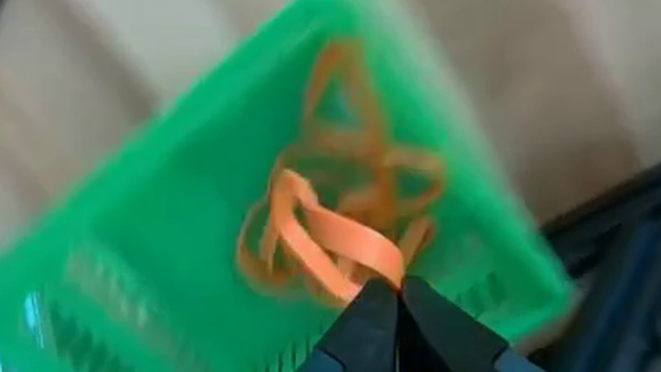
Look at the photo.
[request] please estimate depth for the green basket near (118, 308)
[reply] 209 millimetres
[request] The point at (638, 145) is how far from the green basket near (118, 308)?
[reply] 199 millimetres
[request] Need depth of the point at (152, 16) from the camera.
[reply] 181 millimetres
